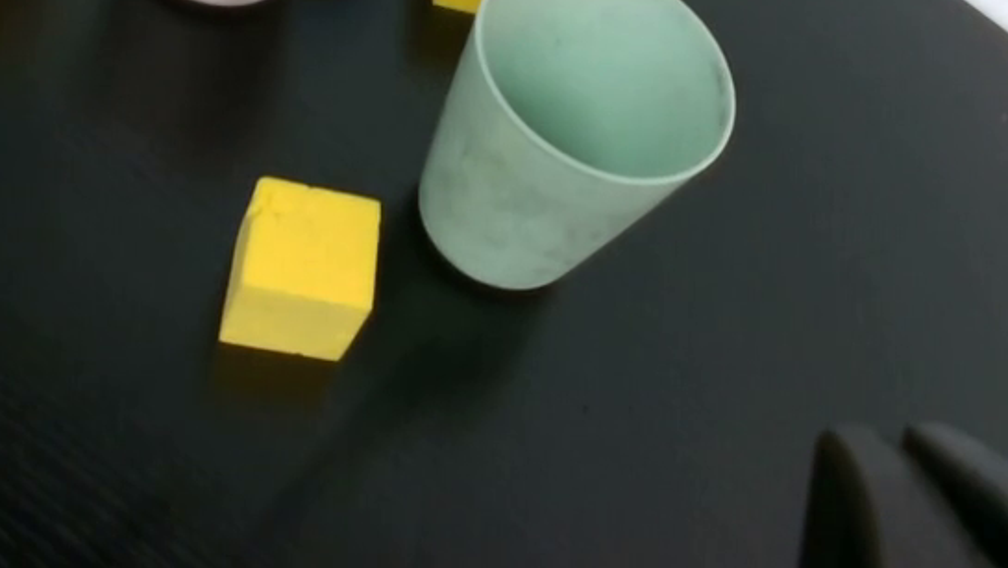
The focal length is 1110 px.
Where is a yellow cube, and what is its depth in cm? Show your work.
Pixel: (306, 256)
Endpoints: (290, 352), (319, 189)
Apparent size = √((319 − 290)² + (352 − 189)²) = 166 px
True size ≈ 5.0 cm
Depth = focal length × true size / apparent size = 1110 × 5.0 / 166 = 33.4 cm
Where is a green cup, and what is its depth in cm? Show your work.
Pixel: (592, 95)
Endpoints: (421, 211), (686, 7)
Apparent size = √((686 − 421)² + (211 − 7)²) = 334 px
True size ≈ 10.7 cm
Depth = focal length × true size / apparent size = 1110 × 10.7 / 334 = 35.6 cm
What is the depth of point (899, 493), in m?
0.099
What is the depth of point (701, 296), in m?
0.411
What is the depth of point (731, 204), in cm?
44.3
